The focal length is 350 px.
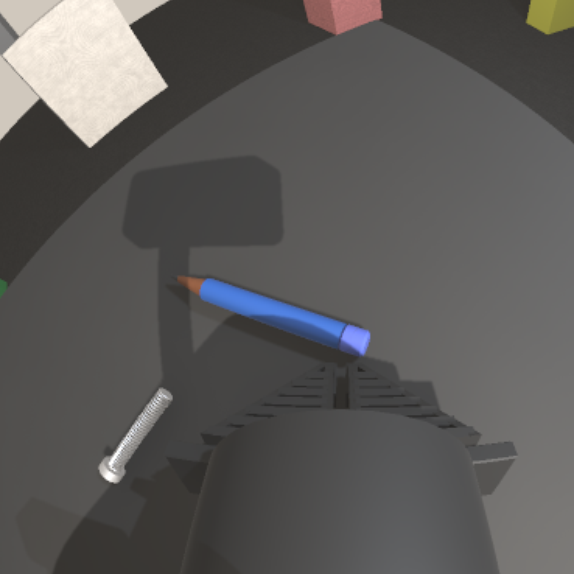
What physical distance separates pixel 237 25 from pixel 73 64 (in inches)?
48.87

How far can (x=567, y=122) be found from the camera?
1.11 m

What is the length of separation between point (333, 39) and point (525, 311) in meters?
0.23

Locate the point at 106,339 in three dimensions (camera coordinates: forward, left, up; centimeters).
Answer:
(17.2, 10.0, -2.7)

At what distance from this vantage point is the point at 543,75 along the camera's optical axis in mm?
1238

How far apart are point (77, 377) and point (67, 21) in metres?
2.18

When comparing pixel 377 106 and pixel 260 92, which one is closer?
pixel 377 106

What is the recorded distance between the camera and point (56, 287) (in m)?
0.20

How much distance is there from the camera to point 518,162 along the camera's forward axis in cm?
14.0

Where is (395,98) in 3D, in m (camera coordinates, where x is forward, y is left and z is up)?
(0.175, -0.060, 0.111)

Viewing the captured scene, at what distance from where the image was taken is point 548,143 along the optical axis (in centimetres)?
13.9

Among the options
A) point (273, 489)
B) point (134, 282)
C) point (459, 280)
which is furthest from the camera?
point (134, 282)

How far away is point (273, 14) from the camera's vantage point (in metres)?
2.04

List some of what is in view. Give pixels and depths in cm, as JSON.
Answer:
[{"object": "pen", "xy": [280, 315], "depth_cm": 13.6}, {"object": "bolt", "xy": [147, 420], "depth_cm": 13.9}]

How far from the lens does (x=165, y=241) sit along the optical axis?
0.597 ft

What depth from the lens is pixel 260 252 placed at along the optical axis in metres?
0.16

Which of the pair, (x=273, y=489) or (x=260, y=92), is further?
(x=260, y=92)

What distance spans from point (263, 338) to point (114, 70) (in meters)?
2.30
